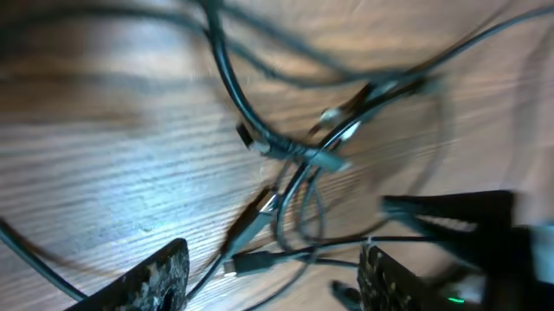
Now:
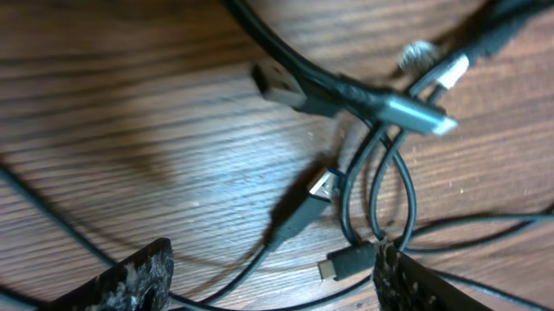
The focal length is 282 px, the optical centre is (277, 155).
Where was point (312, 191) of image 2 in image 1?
[261, 210]
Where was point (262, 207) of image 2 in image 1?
[221, 225]
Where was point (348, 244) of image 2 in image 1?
[281, 250]
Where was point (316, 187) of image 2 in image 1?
[264, 207]
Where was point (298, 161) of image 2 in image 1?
[250, 188]
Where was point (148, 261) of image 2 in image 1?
on the gripper
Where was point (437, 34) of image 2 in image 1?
[340, 104]
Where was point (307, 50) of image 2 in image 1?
[265, 114]
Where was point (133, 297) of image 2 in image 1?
[155, 298]
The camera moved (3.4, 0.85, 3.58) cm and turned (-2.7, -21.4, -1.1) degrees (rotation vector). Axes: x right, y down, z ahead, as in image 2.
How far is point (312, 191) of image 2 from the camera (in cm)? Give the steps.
Same point in image 1: (261, 210)
Lens distortion: small
With the camera's turn undone = (261, 210) rotated by (2.7, 21.4, 1.1) degrees = (368, 199)
Disparity in x = 368 - 312 = 56 px
Pixels from centre = 368 - 277 = 91 px
Depth = (focal length * move right - pixels from centre * move ahead) / disparity = (282 * 3.4 - 91 * 3.58) / 56 = (958.8 - 325.78) / 56 = 633.02 / 56 = 11.3 cm
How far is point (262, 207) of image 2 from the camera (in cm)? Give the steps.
Same point in image 1: (221, 225)
Lens distortion: small
With the camera's turn undone = (221, 225) rotated by (2.7, 21.4, 1.1) degrees = (326, 211)
Disparity in x = 326 - 262 = 64 px
Pixels from centre = 326 - 277 = 49 px
Depth = (focal length * move right - pixels from centre * move ahead) / disparity = (282 * 3.4 - 49 * 3.58) / 64 = (958.8 - 175.42) / 64 = 783.38 / 64 = 12.2 cm
